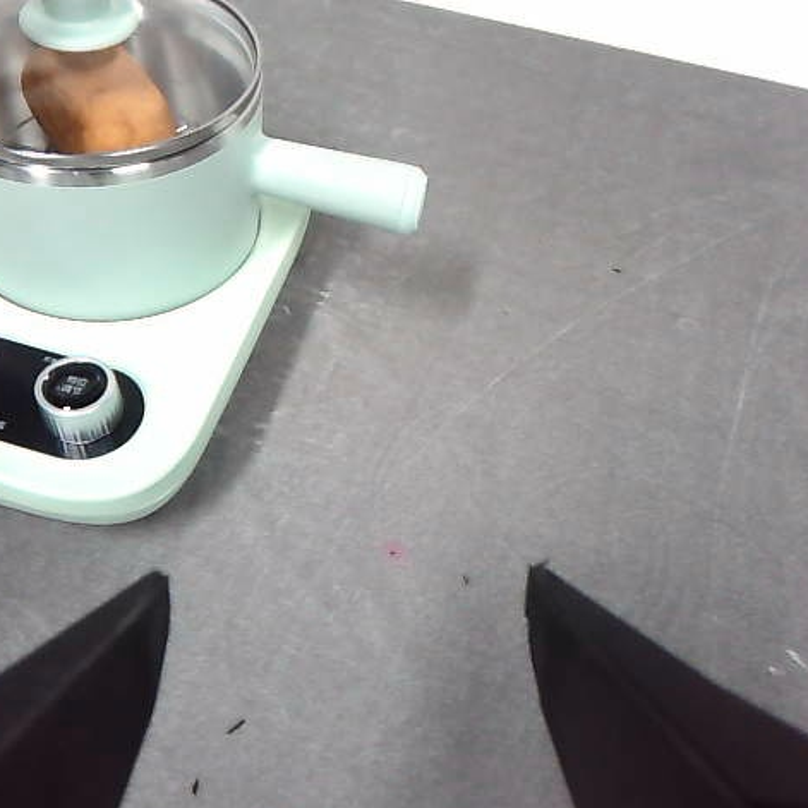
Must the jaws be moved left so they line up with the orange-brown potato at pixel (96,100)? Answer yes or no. yes
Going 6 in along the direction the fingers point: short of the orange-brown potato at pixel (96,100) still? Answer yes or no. yes
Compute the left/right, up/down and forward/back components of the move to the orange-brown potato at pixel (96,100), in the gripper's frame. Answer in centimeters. left by 11.1 cm, then up by 7.5 cm, then forward by 26.6 cm
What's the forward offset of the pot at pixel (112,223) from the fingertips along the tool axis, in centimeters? 23.0 cm
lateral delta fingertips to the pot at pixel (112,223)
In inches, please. left by 3.9 in
